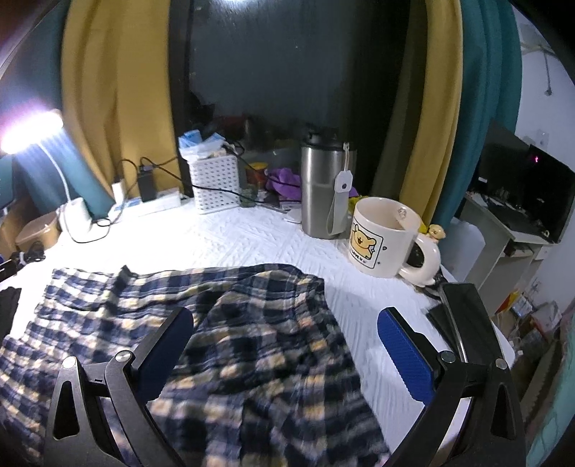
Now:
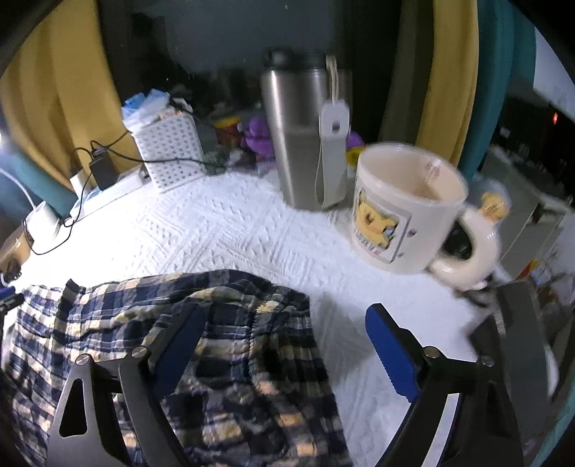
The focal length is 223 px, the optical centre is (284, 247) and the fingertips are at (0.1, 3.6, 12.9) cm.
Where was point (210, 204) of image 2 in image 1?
[248, 227]
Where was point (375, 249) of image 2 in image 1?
[363, 260]
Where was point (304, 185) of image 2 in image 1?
[319, 220]
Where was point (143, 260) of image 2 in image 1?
[197, 259]
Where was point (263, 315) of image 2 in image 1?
[302, 285]
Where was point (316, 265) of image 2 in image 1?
[326, 269]
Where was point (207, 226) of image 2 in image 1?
[248, 242]
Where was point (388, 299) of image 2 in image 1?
[372, 290]
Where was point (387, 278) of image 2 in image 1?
[372, 279]
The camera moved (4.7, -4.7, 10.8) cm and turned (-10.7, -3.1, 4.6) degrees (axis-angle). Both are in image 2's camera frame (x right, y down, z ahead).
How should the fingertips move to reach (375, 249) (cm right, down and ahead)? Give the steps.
Same point in image 1: (363, 260)
Lens distortion: small
Corrected for the turn = (363, 260) rotated by (10.7, 3.1, -4.6) degrees = (377, 211)
Disparity in y = 211 − 249 = -38 px
Pixels from centre = 211 − 247 = -36 px
Depth = (focal length × move down − pixels from centre × move ahead) ÷ disparity = (223 × (-4.7) − (-36) × 10.8) ÷ (-38) = (-1048.1 − (-388.8)) ÷ (-38) = -659.3 ÷ (-38) = 17.3 cm
Right of the camera ≈ 7.5 cm
Down from the camera ≈ 0.2 cm
Offset = (right, down, depth) − fingertips = (7.5, 0.2, 17.3) − (0.1, 3.6, 12.9) = (7.4, -3.4, 4.4) cm
Between the fingers? no
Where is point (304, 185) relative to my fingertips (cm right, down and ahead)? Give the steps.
Same point in image 1: (319, 220)
Lens distortion: small
Corrected for the turn = (319, 220) rotated by (10.7, 3.1, -4.6) degrees = (329, 172)
Disparity in x = 329 − 304 = 25 px
Pixels from centre = 329 − 284 = 45 px
Depth = (focal length × move right − pixels from centre × move ahead) ÷ disparity = (223 × 4.7 − 45 × 10.8) ÷ 25 = (1048.1 − 486) ÷ 25 = 562.1 ÷ 25 = 22.5 cm
Right of the camera = (x − centre x) × depth ÷ focal length = (304 − 284) × 22.5 ÷ 223 = 2.0 cm
Down from the camera = (y − centre y) × depth ÷ focal length = (185 − 247) × 22.5 ÷ 223 = -6.3 cm
Offset = (right, down, depth) − fingertips = (2.0, -6.3, 22.5) − (0.1, 3.6, 12.9) = (1.9, -9.9, 9.6) cm
Between the fingers? no
